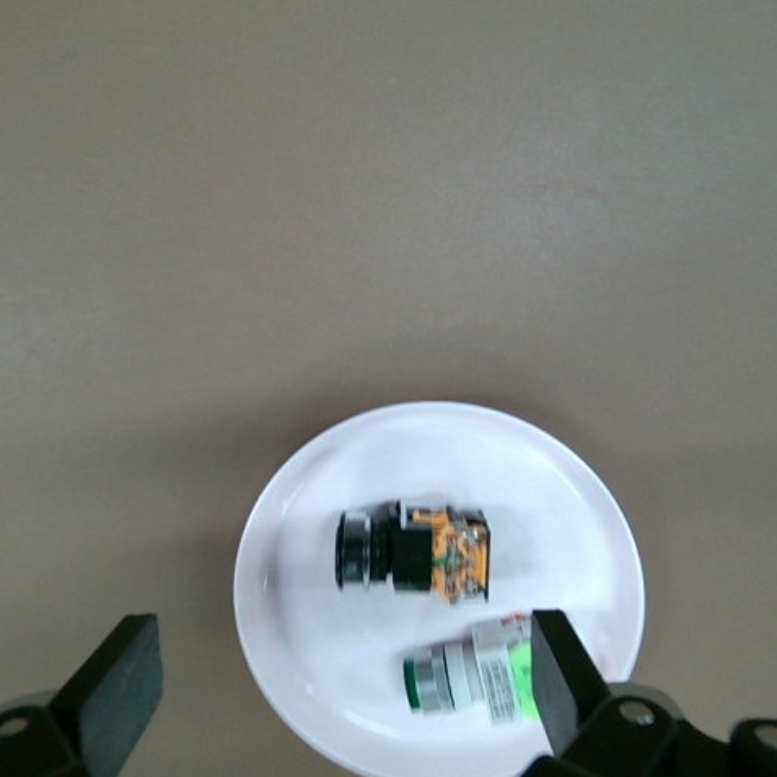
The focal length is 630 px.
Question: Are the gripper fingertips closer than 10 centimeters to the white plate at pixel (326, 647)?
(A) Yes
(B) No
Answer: (B)

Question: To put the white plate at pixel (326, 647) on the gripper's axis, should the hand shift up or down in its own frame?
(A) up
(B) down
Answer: (B)

